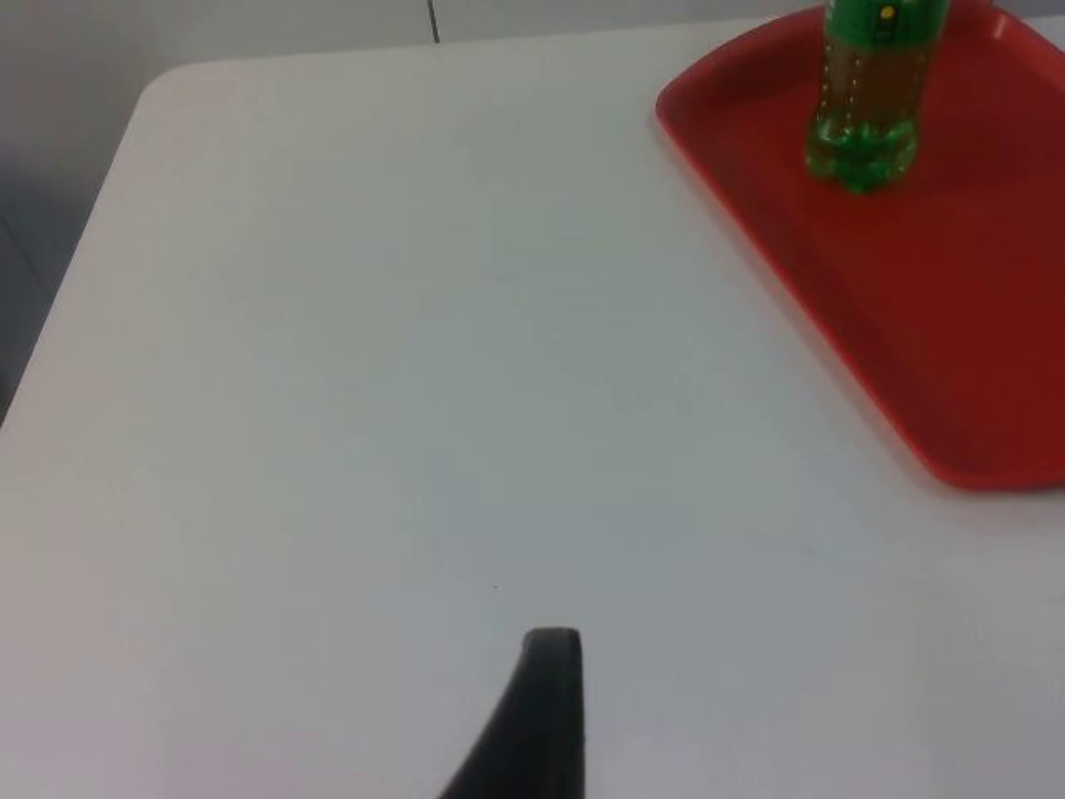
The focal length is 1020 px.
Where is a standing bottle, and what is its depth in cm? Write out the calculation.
Position in the image: (866, 92)
Endpoints: (823, 84), (920, 99)
Size in pixels = sqrt((920 - 823)^2 + (99 - 84)^2) = 98 px
Real size ≈ 5.3 cm
Depth = focal length * real size / size in pixels = 1020 * 5.3 / 98 = 55.2 cm
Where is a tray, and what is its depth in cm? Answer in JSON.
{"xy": [932, 318], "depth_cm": 52.9}
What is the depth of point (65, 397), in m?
0.545
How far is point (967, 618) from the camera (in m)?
0.422
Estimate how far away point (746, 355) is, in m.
0.524
